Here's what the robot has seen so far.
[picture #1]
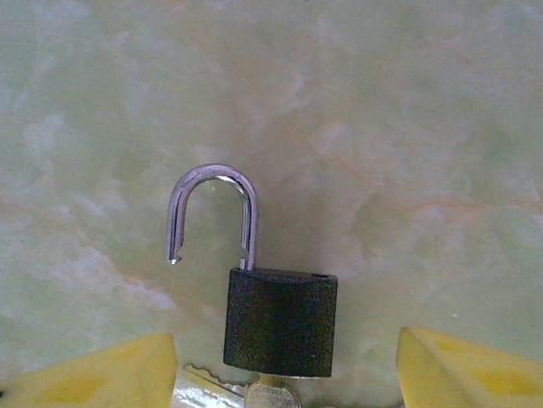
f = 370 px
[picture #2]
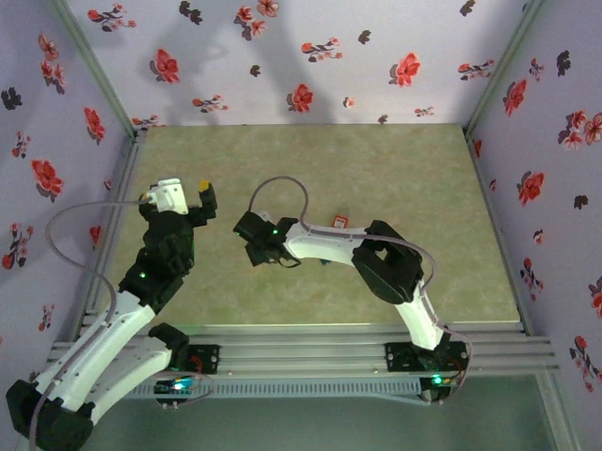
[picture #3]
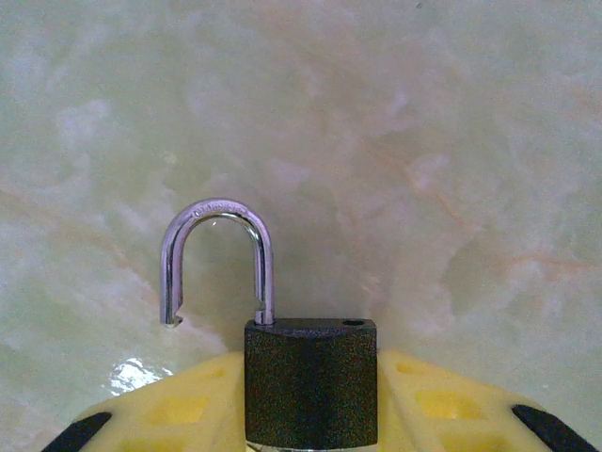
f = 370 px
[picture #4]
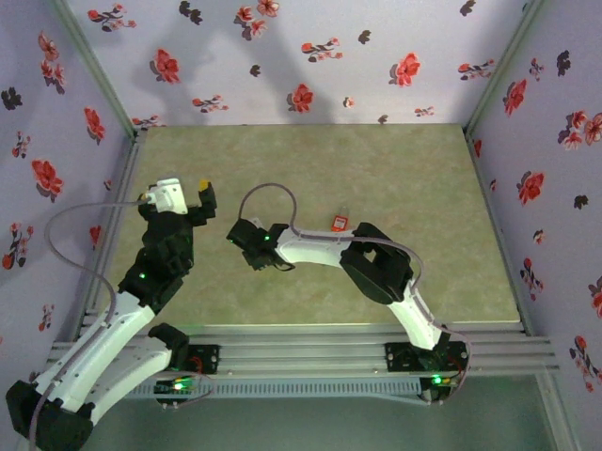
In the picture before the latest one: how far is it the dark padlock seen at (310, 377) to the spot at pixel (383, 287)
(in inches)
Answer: 1.2
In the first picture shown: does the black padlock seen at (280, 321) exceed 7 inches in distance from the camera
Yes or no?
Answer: No
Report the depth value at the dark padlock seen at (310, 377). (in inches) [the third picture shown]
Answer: 3.2
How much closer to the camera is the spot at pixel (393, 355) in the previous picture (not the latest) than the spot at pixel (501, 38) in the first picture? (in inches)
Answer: 1.2
